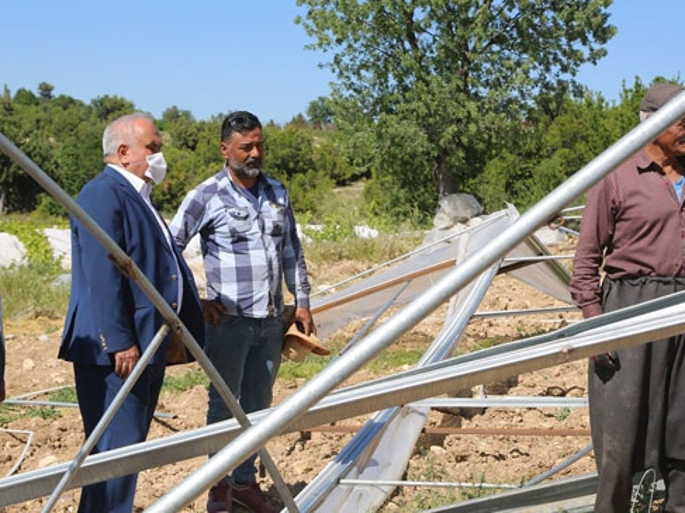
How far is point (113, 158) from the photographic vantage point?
3.16 m

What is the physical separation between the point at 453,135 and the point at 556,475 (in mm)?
20632

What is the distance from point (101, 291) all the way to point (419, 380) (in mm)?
1520

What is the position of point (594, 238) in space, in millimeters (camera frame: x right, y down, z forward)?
(802, -58, 3164)

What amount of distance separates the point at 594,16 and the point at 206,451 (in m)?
24.8

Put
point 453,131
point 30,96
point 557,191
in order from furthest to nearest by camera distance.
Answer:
point 30,96 → point 453,131 → point 557,191

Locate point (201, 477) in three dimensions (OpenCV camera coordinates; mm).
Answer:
(-202, 316, 1422)

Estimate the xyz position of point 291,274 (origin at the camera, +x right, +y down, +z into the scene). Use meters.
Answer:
(-0.21, 0.08, 4.10)

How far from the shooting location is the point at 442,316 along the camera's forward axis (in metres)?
8.67

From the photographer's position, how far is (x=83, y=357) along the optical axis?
3052mm

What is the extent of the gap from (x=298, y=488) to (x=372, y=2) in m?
21.5

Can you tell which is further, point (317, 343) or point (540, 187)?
point (540, 187)

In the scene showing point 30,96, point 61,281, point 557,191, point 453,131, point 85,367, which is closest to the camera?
point 557,191

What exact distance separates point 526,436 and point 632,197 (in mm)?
1979

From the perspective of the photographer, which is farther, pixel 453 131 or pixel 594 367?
pixel 453 131

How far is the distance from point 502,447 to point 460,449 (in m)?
0.21

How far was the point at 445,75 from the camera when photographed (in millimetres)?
24757

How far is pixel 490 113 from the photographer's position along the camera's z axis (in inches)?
955

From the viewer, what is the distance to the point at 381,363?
22.4 ft

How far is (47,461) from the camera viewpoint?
15.9 ft

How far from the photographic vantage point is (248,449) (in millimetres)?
1418

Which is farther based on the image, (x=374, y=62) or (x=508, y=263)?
(x=374, y=62)

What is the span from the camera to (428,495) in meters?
4.11
